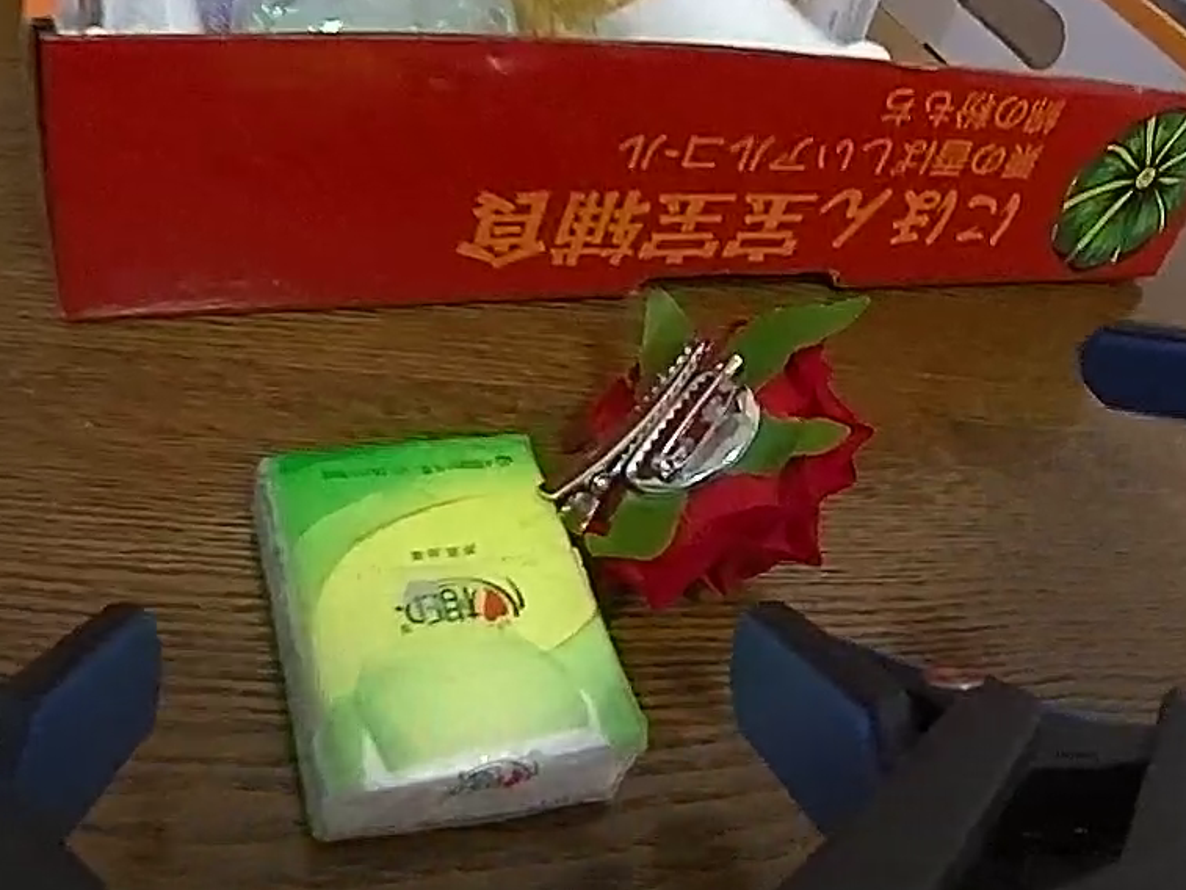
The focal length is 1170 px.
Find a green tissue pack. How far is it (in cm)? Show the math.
Location: (453, 679)
Edges: (281, 656), (594, 601)
Size in the image = √((594 - 281)² + (656 - 601)²) = 318 px
Actual size ≈ 5.1 cm
Distance from the camera = focal length · actual size / size in the image = 1170 · 5.1 / 318 = 18.8 cm
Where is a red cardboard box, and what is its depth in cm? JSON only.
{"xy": [1036, 127], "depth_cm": 26.6}
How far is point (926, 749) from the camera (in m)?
0.09
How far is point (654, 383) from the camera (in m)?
0.22
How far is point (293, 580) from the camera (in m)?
0.18
